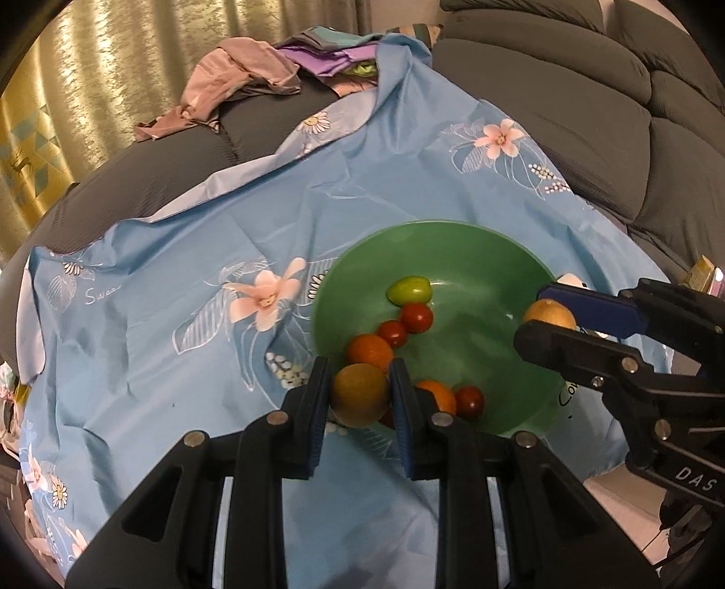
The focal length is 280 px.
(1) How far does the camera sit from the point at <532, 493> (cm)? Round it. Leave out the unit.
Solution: 4
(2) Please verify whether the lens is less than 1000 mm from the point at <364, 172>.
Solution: yes
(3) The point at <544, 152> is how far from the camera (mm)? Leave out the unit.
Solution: 461
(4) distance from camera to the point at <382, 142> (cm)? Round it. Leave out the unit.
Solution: 54
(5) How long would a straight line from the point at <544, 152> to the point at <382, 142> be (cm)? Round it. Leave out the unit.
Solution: 37
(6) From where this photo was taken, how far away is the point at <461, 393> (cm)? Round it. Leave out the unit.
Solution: 20
